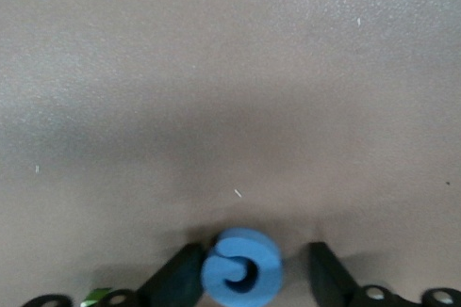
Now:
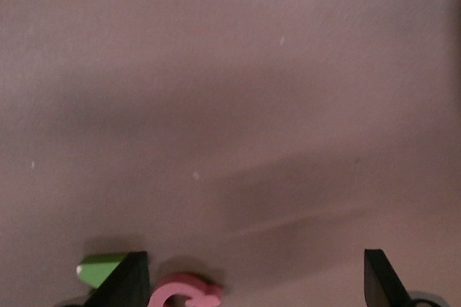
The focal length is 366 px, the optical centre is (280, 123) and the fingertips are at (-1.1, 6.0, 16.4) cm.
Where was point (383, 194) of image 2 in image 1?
out of view
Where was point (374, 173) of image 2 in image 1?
out of view
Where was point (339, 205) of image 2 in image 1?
[421, 240]
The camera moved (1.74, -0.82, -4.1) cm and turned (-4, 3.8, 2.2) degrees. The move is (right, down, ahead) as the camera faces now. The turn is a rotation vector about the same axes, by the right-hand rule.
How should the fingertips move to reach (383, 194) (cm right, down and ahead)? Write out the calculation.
Same point in image 1: out of view, so can't triangulate
Estimated depth ≈ 19.5 cm
Right of the camera = (x − centre x) × depth ÷ focal length = (383 − 280) × 19.5 ÷ 366 = 5.5 cm
Down from the camera = (y − centre y) × depth ÷ focal length = (194 − 123) × 19.5 ÷ 366 = 3.8 cm
Offset = (right, down, depth) − fingertips = (5.5, 3.8, 19.5) − (-1.1, 6.0, 16.4) = (6.6, -2.2, 3.1) cm
Between the fingers? no
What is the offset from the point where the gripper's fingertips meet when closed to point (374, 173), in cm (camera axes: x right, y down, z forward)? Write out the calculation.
Same point in image 1: out of view, so can't triangulate
Estimated depth ≈ 19.2 cm
Right of the camera = (x − centre x) × depth ÷ focal length = (374 − 280) × 19.2 ÷ 366 = 4.9 cm
Down from the camera = (y − centre y) × depth ÷ focal length = (173 − 123) × 19.2 ÷ 366 = 2.6 cm
Offset = (right, down, depth) − fingertips = (4.9, 2.6, 19.2) − (-1.1, 6.0, 16.4) = (6.0, -3.4, 2.8) cm
Between the fingers? no
